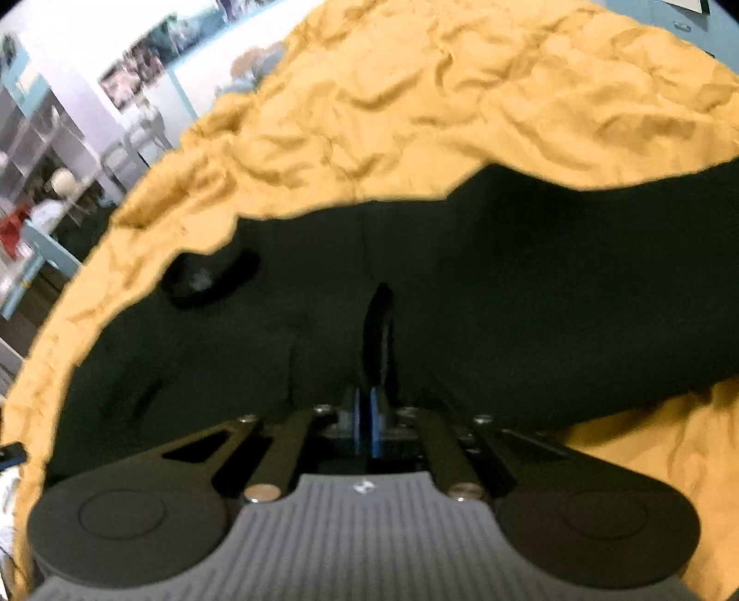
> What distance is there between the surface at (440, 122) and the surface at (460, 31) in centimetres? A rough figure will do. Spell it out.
eighteen centimetres
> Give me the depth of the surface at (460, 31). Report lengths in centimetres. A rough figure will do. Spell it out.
thirty-six centimetres
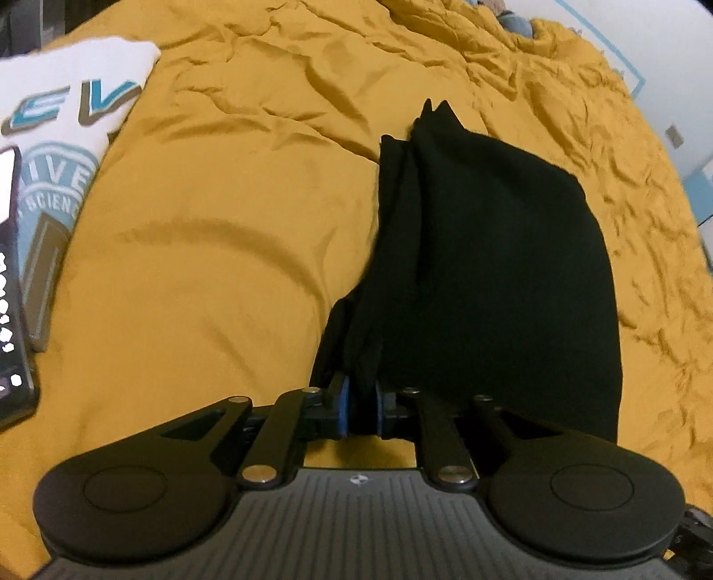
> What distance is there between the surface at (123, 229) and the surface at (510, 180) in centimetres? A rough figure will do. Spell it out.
thirty-one centimetres
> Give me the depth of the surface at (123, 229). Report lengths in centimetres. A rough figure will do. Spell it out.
fifteen centimetres
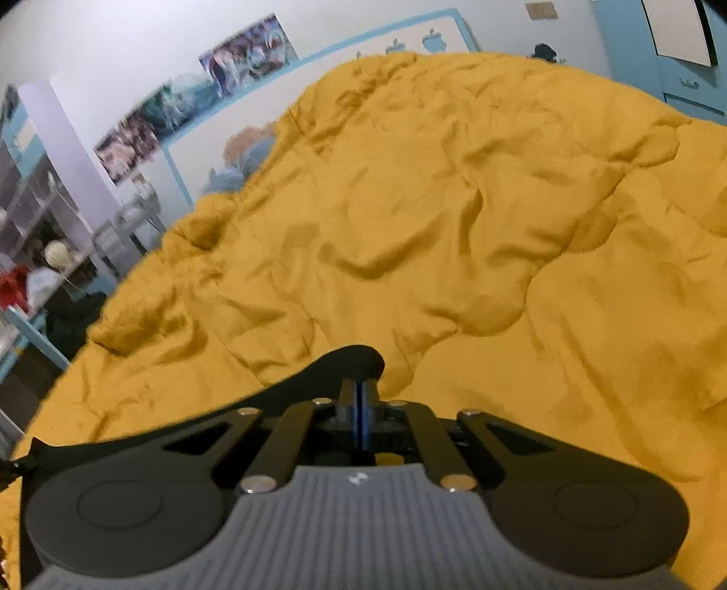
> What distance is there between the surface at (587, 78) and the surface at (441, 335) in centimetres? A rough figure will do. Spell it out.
thirty-four centimetres
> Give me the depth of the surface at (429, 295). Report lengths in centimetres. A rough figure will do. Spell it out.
twenty-nine centimetres
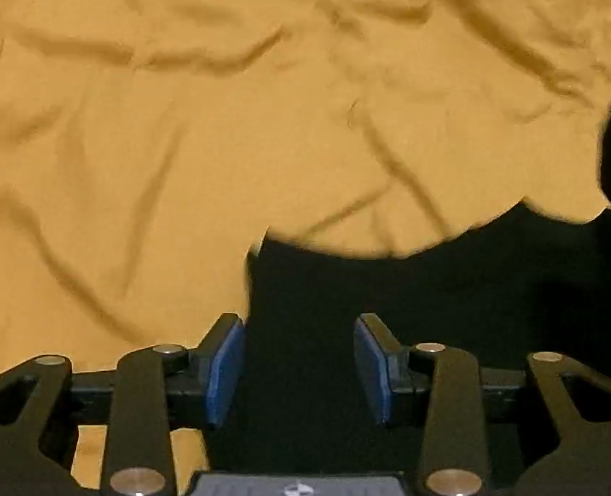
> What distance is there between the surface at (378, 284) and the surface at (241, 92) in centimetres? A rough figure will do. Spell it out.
twenty-one centimetres
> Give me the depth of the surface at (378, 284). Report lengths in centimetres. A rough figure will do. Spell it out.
thirty-three centimetres
